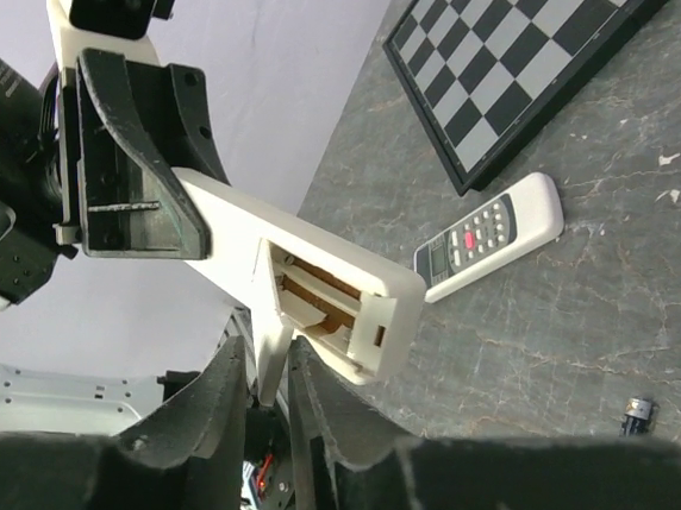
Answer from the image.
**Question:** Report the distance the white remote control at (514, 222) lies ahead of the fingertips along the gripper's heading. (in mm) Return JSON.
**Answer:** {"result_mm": 187}

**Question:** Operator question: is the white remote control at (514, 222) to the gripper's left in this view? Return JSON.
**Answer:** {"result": false}

